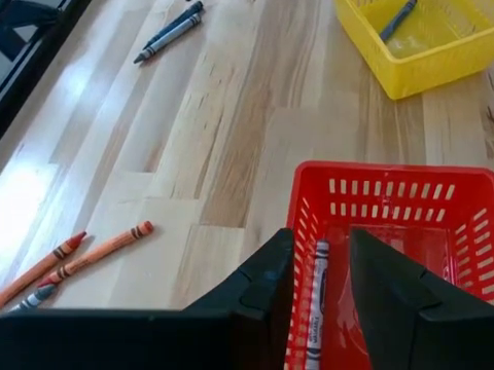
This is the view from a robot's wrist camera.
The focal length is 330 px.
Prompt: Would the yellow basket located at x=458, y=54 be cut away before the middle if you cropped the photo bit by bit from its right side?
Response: Yes.

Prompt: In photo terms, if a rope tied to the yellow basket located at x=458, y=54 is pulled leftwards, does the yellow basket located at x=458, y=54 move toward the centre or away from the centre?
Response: Toward the centre.

